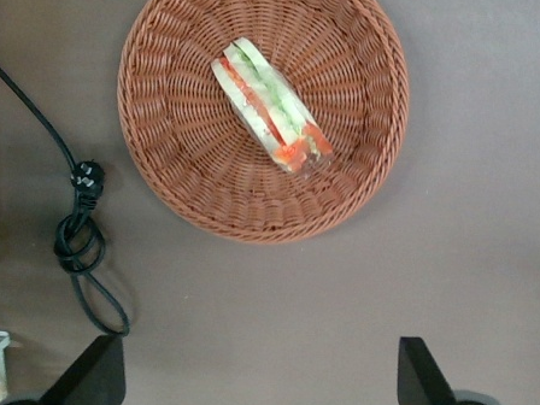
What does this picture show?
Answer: Seen from above, a wrapped sandwich lies in a round woven basket, with a black power cord to the left and two dark gripper fingers at the bottom edge.
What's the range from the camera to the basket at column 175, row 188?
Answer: Approx. 20.0 in.
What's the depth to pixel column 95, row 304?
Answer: Approx. 23.9 in.
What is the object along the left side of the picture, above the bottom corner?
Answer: A black power cord with a plug
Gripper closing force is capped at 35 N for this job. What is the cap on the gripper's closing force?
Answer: 35 N
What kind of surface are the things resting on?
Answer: They are on a plain, smooth grey surface.
